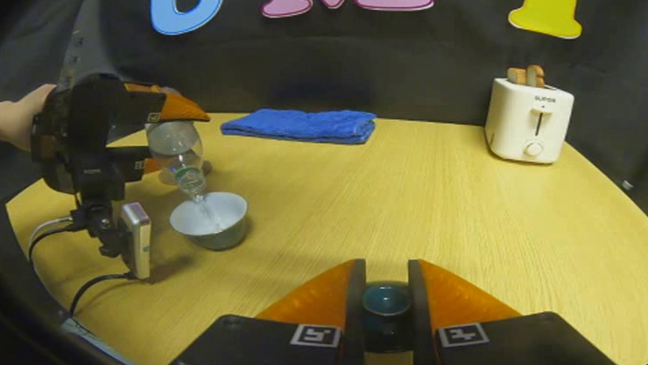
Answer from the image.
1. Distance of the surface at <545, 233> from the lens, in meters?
Roughly 0.255 meters.
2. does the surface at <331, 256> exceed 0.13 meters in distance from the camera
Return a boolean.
True
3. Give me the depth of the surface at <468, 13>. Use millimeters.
Roughly 434 millimeters.
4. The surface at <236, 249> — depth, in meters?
Roughly 0.285 meters.
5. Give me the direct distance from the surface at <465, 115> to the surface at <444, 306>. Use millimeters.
Roughly 632 millimeters.
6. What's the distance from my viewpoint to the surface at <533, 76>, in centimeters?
Roughly 41.0 centimeters.
